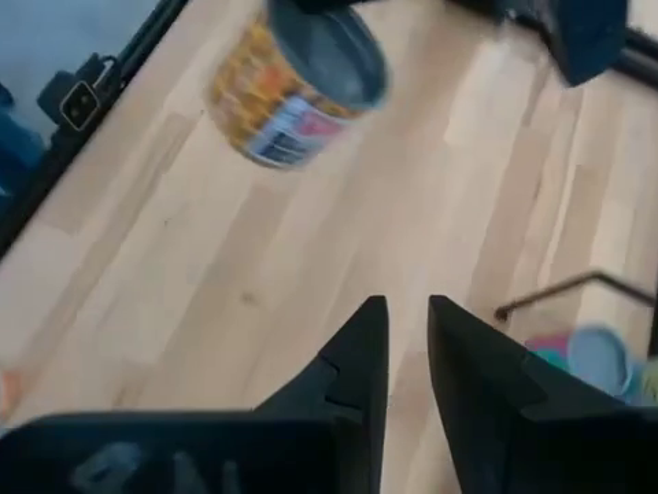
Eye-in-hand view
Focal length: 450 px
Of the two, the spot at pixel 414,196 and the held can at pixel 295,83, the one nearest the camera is the held can at pixel 295,83.
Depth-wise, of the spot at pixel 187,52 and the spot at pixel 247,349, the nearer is the spot at pixel 247,349.
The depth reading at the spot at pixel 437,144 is fifty-eight centimetres.
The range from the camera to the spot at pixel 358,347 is eight centimetres.
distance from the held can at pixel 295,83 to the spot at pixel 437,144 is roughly forty-four centimetres
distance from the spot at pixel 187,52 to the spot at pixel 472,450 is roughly sixty-one centimetres
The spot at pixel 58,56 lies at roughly one hundred forty-nine centimetres from the camera.
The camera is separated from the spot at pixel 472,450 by seven centimetres.
